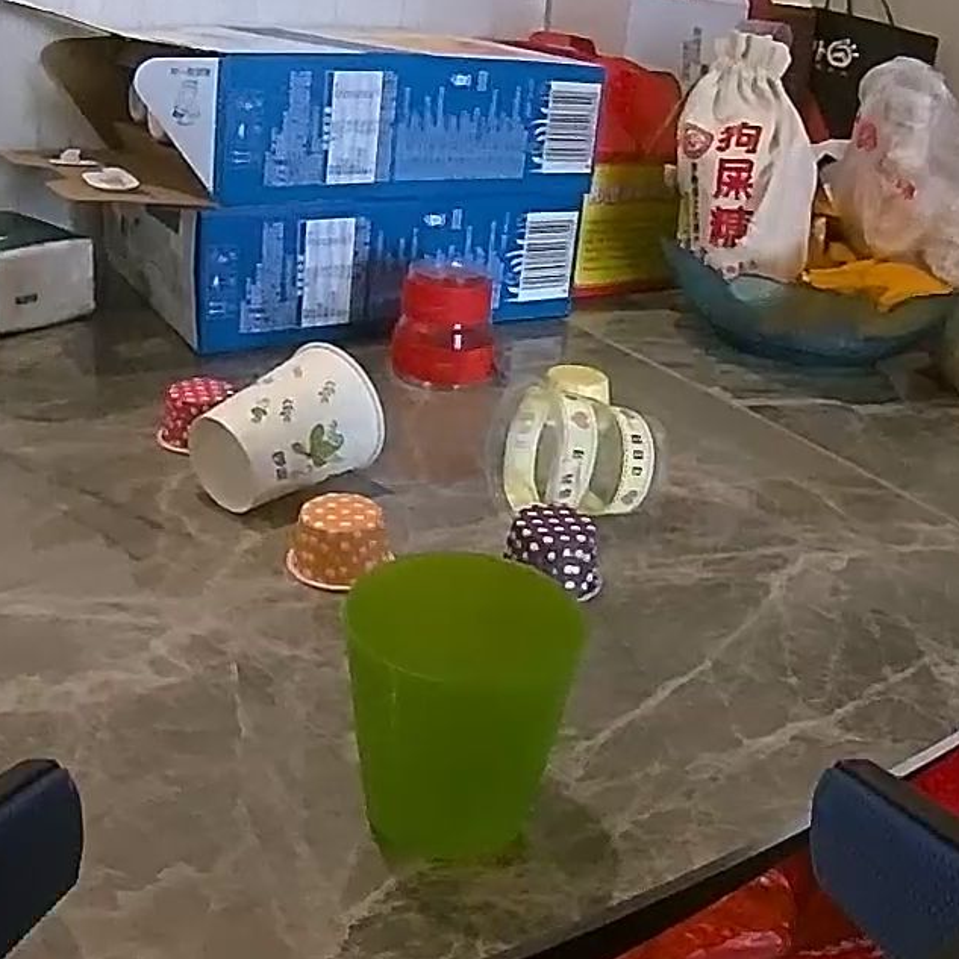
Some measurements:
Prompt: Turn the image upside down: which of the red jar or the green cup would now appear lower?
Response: the red jar

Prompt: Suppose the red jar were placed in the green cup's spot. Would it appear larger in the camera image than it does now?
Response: yes

